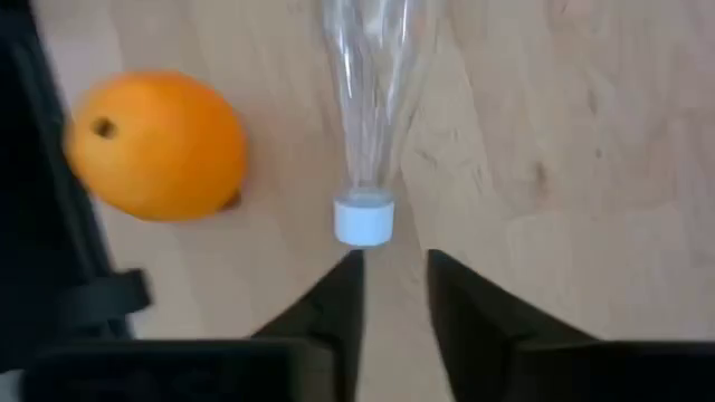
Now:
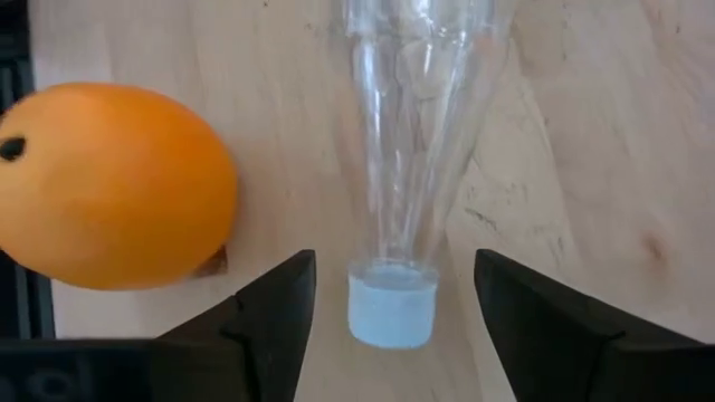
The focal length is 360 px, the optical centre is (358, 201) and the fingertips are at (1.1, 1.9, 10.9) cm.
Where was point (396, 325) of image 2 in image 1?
[368, 230]
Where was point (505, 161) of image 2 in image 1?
[442, 113]
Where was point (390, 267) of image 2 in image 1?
[362, 194]
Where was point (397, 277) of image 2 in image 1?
[367, 200]
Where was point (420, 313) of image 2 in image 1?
[384, 222]
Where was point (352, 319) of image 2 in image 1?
[338, 231]
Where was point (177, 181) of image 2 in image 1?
[212, 144]
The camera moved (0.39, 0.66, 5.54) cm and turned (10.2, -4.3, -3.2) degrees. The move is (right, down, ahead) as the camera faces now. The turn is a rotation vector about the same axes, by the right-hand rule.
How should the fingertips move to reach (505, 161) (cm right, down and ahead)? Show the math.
Match in image 1: (442, 113)
Lens distortion: small
With the camera's turn undone = (442, 113) rotated by (-10.2, 4.3, 3.2) degrees = (472, 183)
Parallax in x = 472 − 505 = -33 px
Pixels from centre = 472 − 358 = 114 px
Depth = (focal length × move right − pixels from centre × move ahead) ÷ parallax = (360 × 0.39 − 114 × 5.54) ÷ (-33) = (140.4 − 631.56) ÷ (-33) = -491.16 ÷ (-33) = 14.9 cm
Right of the camera = (x − centre x) × depth ÷ focal length = (505 − 358) × 14.9 ÷ 360 = 6.1 cm
Down from the camera = (y − centre y) × depth ÷ focal length = (161 − 201) × 14.9 ÷ 360 = -1.7 cm
Offset = (right, down, depth) − fingertips = (6.1, -1.7, 14.9) − (1.1, 1.9, 10.9) = (5.0, -3.6, 4.0) cm
Between the fingers? no
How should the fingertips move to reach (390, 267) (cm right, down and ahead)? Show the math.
Match in image 1: (362, 194)
Lens distortion: small
With the camera's turn undone = (362, 194) rotated by (-10.2, 4.3, 3.2) degrees = (388, 260)
Parallax in y = 260 − 267 = -7 px, too small to triangulate
Estimated depth ≈ 14.2 cm
Right of the camera = (x − centre x) × depth ÷ focal length = (390 − 358) × 14.2 ÷ 360 = 1.3 cm
Down from the camera = (y − centre y) × depth ÷ focal length = (267 − 201) × 14.2 ÷ 360 = 2.6 cm
Offset = (right, down, depth) − fingertips = (1.3, 2.6, 14.2) − (1.1, 1.9, 10.9) = (0.2, 0.7, 3.3) cm
Between the fingers? no
